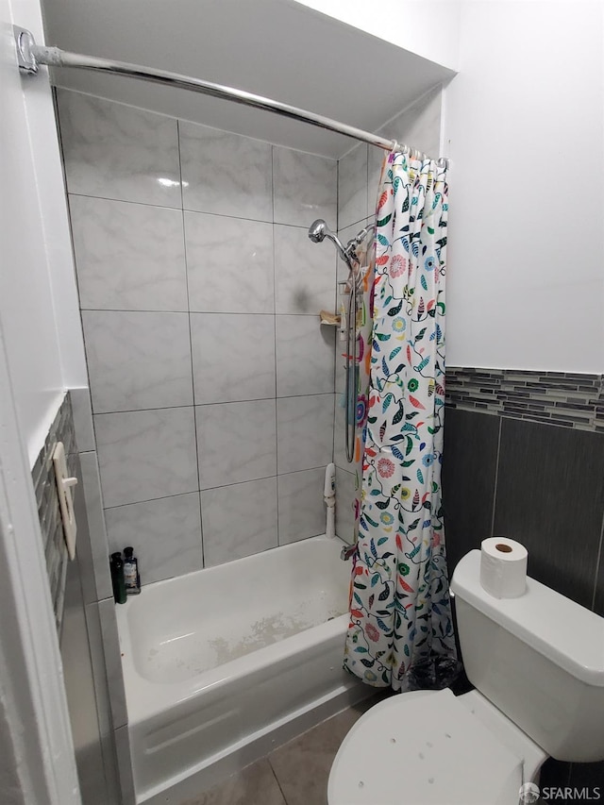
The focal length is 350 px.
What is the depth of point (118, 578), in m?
1.462
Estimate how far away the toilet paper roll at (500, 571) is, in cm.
90.2
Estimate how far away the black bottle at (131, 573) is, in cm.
150.3
